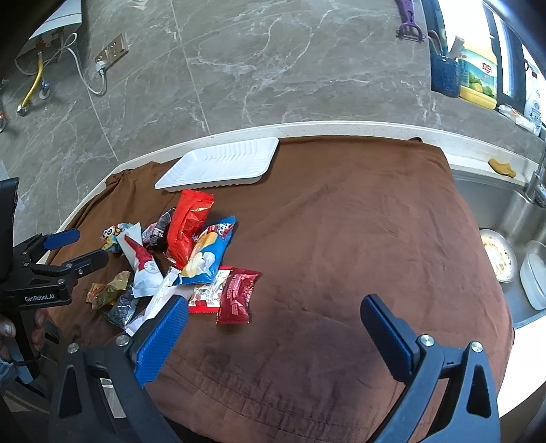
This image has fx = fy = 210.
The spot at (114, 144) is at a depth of 56.3 cm.
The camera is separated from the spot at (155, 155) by 57.4 cm.
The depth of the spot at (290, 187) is 35.5 cm.
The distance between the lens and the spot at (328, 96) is 39.3 cm.
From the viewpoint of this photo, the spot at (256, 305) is 21.4 cm away.
